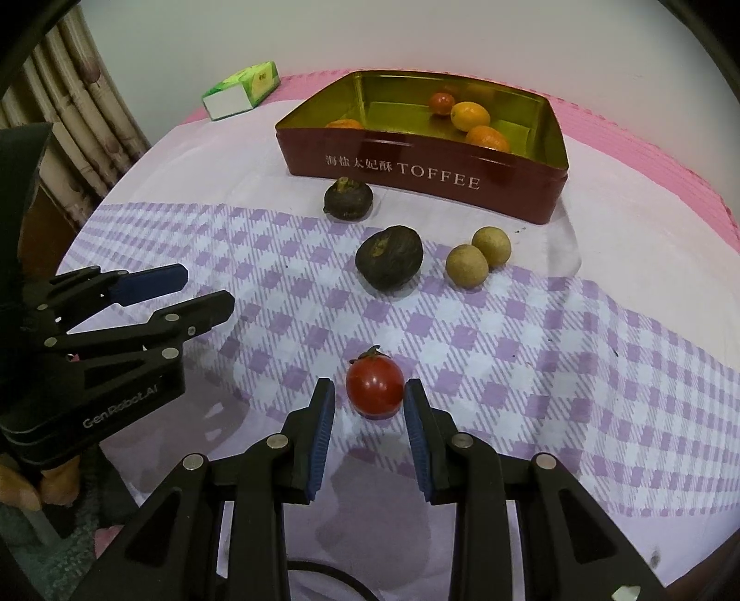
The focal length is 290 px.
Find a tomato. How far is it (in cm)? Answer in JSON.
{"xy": [373, 383], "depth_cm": 11.7}
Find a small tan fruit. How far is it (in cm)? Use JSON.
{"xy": [466, 266], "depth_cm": 14.6}
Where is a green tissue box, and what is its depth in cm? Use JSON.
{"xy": [240, 92], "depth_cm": 32.7}
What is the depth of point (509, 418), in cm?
12.4
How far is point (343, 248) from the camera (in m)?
0.185
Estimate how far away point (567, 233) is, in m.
0.163
